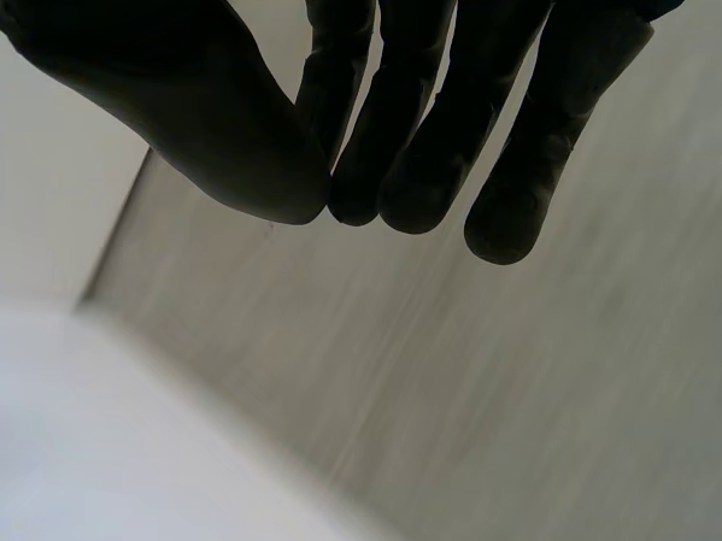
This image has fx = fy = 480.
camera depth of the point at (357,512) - 23.9 inches
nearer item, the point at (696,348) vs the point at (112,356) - the point at (696,348)
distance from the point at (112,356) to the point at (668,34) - 33.8 inches
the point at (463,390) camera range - 22.6 inches
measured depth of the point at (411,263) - 24.5 inches
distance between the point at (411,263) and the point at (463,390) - 6.7 inches
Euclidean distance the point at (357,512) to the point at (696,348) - 17.0 inches
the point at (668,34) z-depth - 21.0 inches
